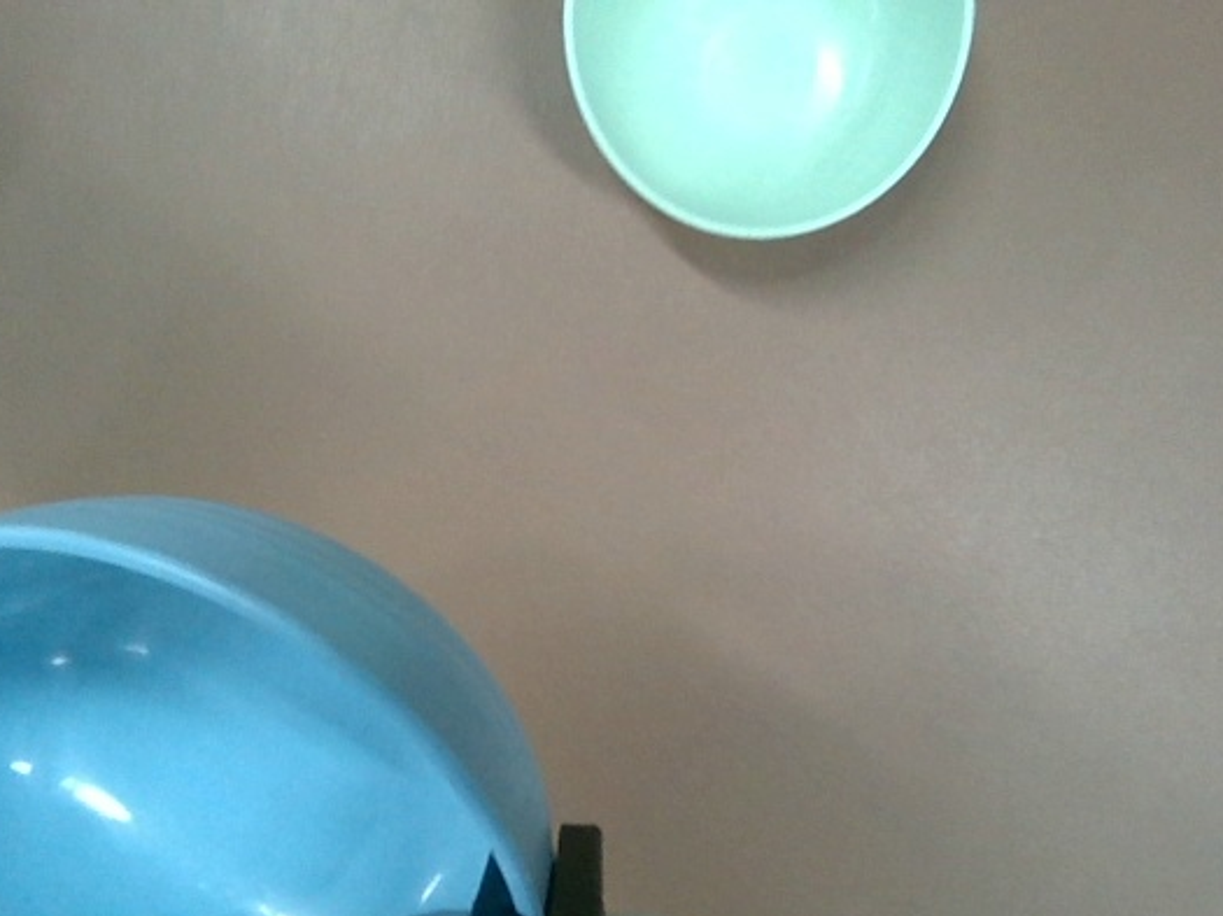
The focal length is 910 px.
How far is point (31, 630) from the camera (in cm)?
15.9
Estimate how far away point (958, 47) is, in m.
0.30
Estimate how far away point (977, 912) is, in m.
0.45
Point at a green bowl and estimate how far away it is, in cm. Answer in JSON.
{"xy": [755, 117], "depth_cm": 34.7}
